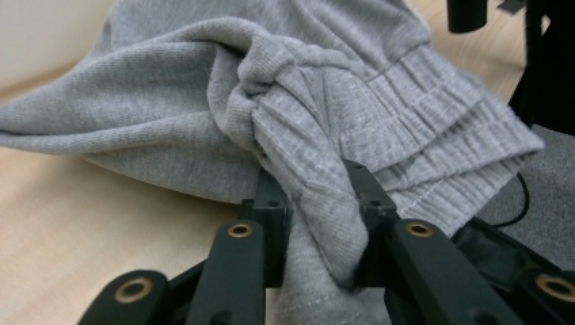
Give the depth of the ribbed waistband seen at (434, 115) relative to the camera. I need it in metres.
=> Its depth is about 0.138 metres.
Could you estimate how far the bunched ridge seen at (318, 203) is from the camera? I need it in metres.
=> Around 0.078 metres.
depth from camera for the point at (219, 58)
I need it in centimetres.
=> About 10.5 centimetres.
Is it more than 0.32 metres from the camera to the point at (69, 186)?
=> no
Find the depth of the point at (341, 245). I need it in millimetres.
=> Looks like 75 millimetres.
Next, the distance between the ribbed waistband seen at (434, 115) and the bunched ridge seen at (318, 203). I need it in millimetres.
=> Close to 91 millimetres.
